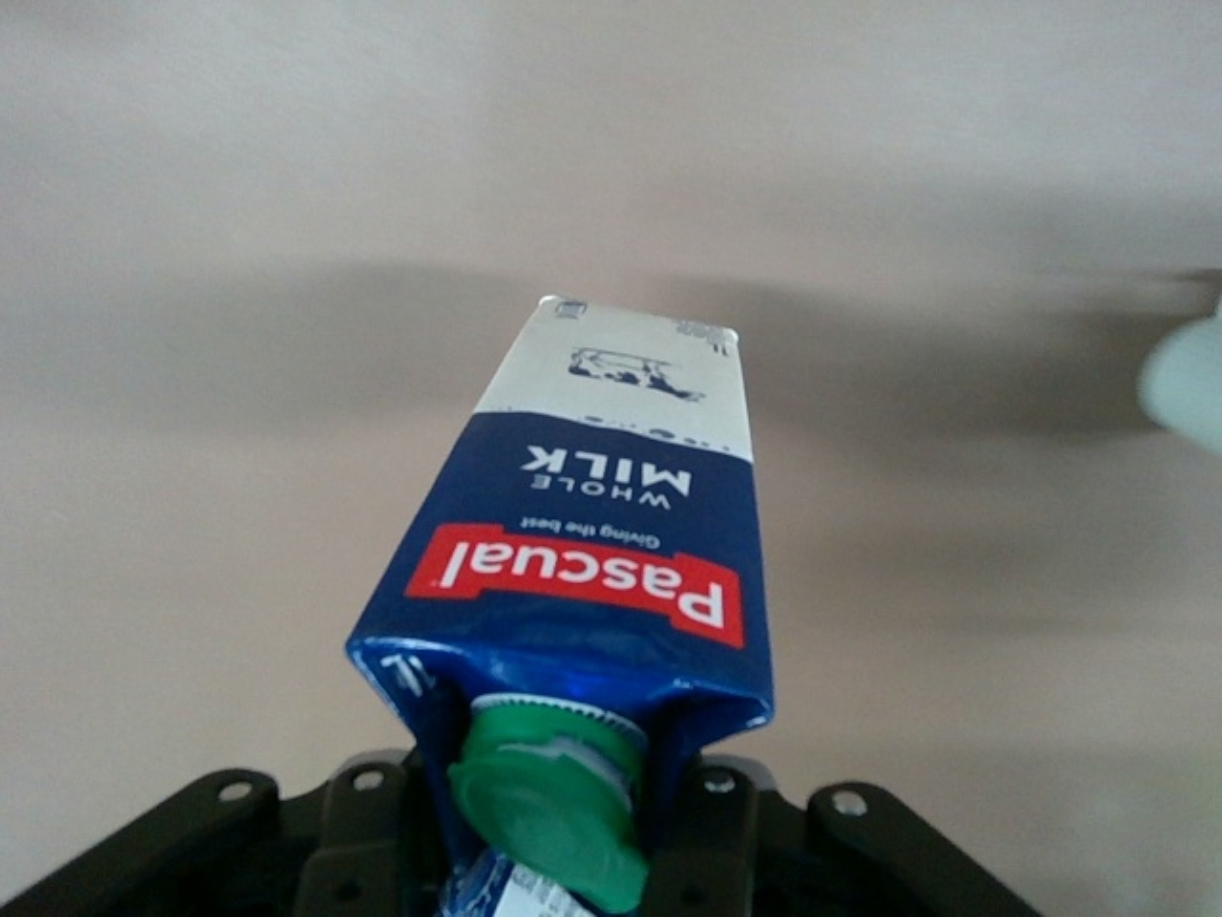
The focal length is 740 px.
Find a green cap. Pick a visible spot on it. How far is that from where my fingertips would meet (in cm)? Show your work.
Where the fingertips would meet: pixel (570, 746), depth ≈ 16.4 cm
Green cap: pixel (545, 795), depth ≈ 10.8 cm
Forward = object depth - fingertip depth = 10.8 - 16.4 = -5.6 cm
Right of the fingertips ≈ 0.0 cm
Down from the fingertips ≈ -1.4 cm
Straight-line distance = √(forward² + right² + down²) = √((-5.6)² + 0.0² + (-1.4)²) = 5.8 cm
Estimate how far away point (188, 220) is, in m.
0.415
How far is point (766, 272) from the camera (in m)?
0.434
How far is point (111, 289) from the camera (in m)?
0.430
